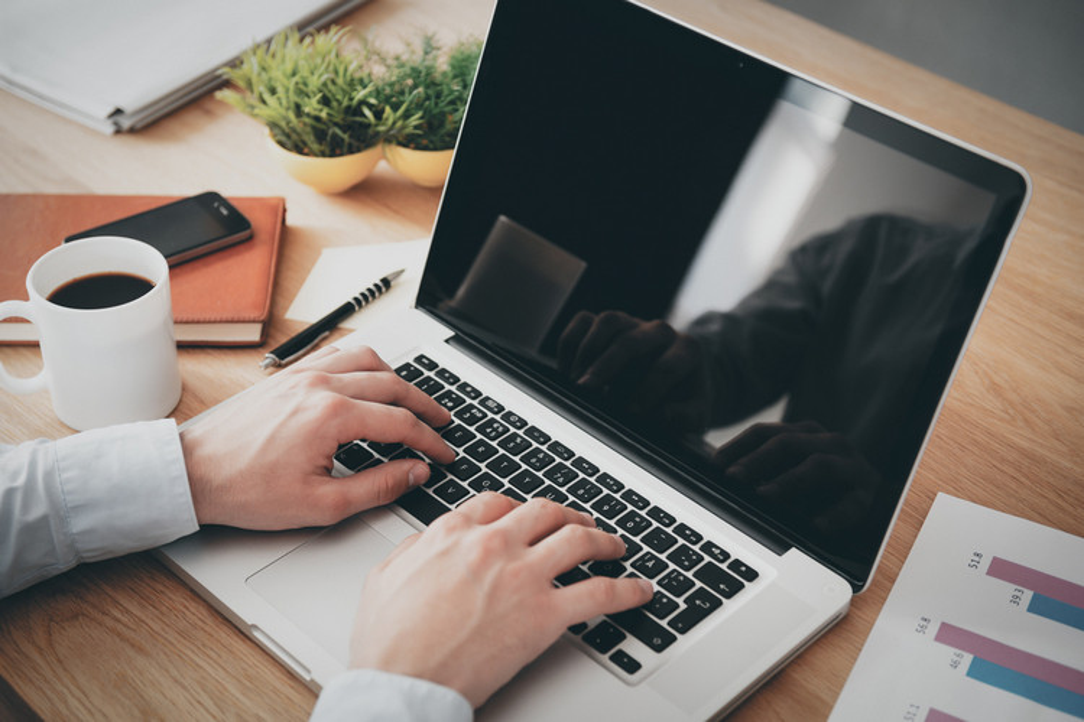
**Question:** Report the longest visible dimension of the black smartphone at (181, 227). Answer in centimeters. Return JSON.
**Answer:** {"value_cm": 12.1}

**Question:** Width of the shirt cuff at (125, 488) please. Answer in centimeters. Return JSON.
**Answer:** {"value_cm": 8.0}

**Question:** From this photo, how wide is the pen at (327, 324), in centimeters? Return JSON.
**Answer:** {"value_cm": 1.0}

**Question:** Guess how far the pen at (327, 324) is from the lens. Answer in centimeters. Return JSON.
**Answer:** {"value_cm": 86.6}

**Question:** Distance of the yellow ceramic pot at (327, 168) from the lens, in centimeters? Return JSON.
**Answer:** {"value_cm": 95.0}

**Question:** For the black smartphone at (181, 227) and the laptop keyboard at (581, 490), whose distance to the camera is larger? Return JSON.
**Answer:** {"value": "black smartphone"}

